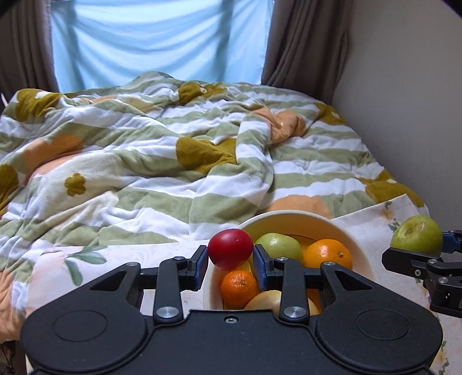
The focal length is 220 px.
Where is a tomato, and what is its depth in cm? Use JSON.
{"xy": [231, 246], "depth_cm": 13.7}
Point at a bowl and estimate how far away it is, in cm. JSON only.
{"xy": [315, 227], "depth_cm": 24.0}
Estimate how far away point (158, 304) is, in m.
0.064
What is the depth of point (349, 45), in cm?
81.2
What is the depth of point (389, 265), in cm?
12.3
